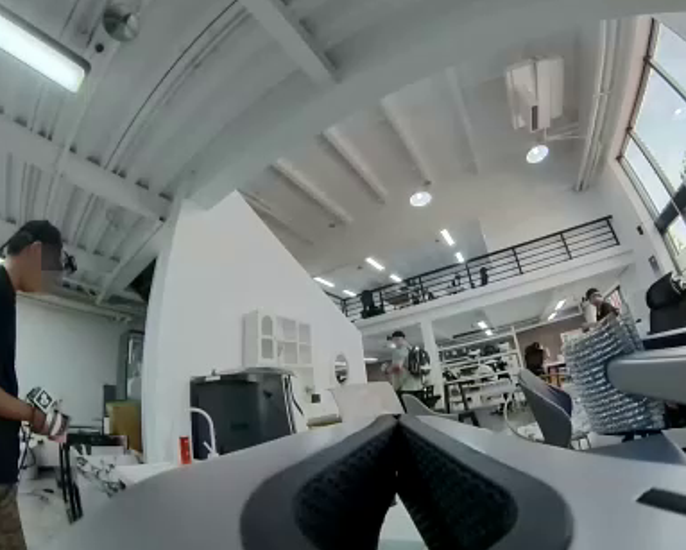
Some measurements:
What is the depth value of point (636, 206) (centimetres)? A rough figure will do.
About 317 cm
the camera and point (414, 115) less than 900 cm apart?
Yes
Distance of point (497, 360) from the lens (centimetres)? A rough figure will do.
About 484 cm
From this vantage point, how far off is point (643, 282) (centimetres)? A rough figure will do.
About 333 cm
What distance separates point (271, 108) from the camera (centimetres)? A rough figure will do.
About 157 cm
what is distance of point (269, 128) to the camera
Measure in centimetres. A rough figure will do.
About 156 cm
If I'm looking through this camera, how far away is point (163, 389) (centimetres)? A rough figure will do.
About 150 cm
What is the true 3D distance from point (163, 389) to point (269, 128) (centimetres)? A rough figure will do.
About 172 cm
